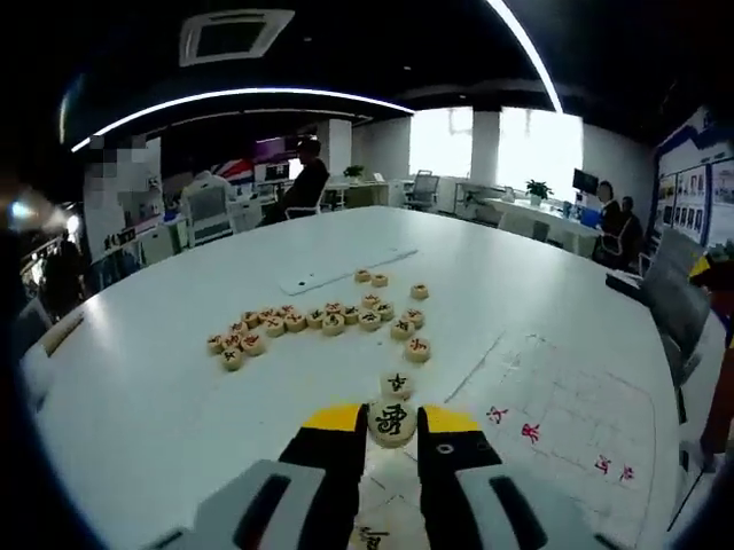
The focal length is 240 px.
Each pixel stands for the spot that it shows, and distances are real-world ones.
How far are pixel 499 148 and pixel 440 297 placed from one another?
16.713ft

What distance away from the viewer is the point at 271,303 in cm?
33.7

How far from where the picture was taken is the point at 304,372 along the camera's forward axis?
220mm

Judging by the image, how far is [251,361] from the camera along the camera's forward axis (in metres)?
0.228

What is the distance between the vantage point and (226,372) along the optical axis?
20.8 centimetres

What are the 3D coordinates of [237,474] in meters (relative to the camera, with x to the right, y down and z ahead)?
(-0.108, 0.132, 0.117)

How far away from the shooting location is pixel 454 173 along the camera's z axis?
466.8 centimetres

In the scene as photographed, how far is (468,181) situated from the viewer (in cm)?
448.1

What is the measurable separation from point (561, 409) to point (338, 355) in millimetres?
232

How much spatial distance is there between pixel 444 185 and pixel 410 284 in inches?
198.65

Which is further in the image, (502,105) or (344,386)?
(502,105)

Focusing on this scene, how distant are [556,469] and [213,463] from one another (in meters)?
0.267

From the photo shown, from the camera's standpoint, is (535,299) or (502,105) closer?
(535,299)

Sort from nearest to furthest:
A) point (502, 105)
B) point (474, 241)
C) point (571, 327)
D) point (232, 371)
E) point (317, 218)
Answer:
1. point (232, 371)
2. point (571, 327)
3. point (474, 241)
4. point (317, 218)
5. point (502, 105)

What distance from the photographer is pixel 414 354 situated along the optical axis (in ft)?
0.765

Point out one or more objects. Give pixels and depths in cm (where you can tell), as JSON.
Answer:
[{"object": "large white table", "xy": [149, 390]}, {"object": "thin white strip", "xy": [344, 273], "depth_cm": 42.6}, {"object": "chessboard sheet", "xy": [574, 423], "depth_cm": 14.6}]

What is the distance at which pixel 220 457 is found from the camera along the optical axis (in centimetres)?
12.6

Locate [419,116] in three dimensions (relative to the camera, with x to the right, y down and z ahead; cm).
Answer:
(86.8, -439.3, 465.6)
